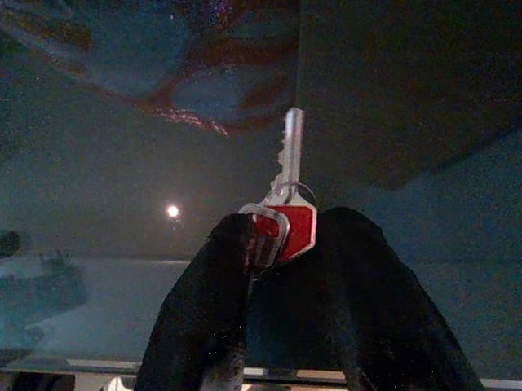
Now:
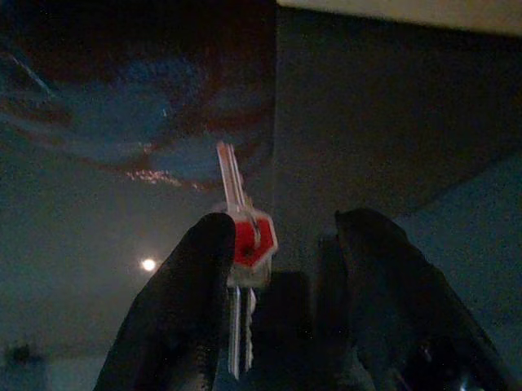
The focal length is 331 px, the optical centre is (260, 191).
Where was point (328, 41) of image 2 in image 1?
out of view
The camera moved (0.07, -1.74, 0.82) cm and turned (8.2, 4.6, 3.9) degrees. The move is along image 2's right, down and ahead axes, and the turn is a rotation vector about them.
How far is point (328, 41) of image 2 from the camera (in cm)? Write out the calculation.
In image 1: out of view, so can't triangulate
Depth ≈ 16.0 cm
